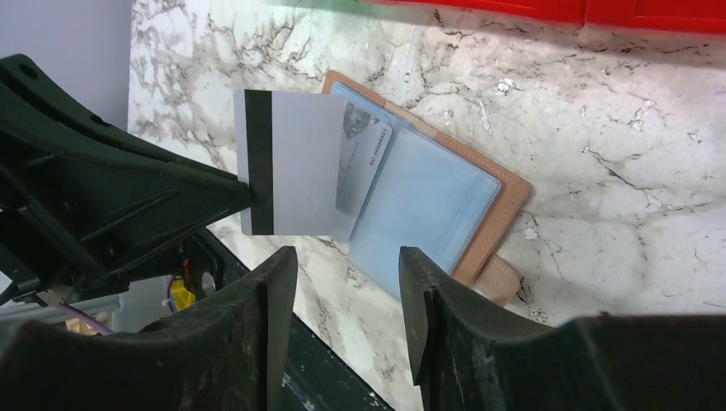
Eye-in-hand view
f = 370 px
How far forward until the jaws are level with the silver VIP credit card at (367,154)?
Approx. 0.093 meters.
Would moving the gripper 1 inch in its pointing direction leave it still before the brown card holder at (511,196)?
Yes.
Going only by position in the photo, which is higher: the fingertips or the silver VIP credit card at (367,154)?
The silver VIP credit card at (367,154) is higher in the photo.
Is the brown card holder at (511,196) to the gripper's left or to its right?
Confirmed: right.
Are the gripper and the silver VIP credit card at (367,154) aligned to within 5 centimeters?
Yes.
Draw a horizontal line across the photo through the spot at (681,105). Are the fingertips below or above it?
In the photo, the fingertips are below the spot at (681,105).
